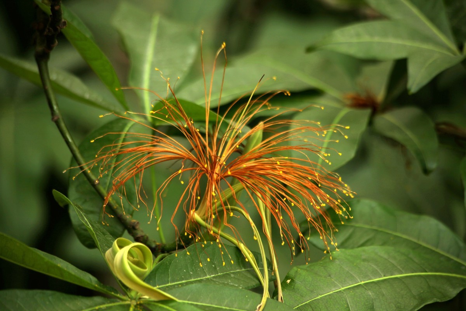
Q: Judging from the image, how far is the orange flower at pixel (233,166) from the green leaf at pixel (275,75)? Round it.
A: 11 centimeters.
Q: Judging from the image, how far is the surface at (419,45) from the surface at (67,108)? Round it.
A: 24 centimeters.
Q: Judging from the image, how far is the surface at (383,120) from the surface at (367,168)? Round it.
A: 9 centimeters.
